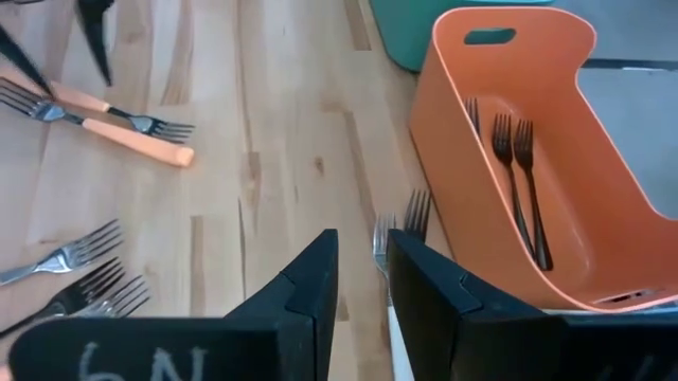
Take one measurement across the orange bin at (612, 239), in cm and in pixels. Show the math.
Physical span ~ 18.1 cm
Edges: (435, 199), (609, 139)
Span in the image = sqrt((609 - 435)**2 + (199 - 139)**2) = 184 px
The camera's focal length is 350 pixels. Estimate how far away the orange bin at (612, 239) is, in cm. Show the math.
Distance from the camera = focal length * physical span / span in the image = 350 * 18.1 / 184 = 34.4 cm
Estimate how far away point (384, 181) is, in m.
0.361
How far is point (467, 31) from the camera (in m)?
0.337
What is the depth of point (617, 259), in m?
0.325
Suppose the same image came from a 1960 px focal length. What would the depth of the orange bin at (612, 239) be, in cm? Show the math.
Distance from the camera = focal length * physical span / span in the image = 1960 * 18.1 / 184 = 192.8 cm
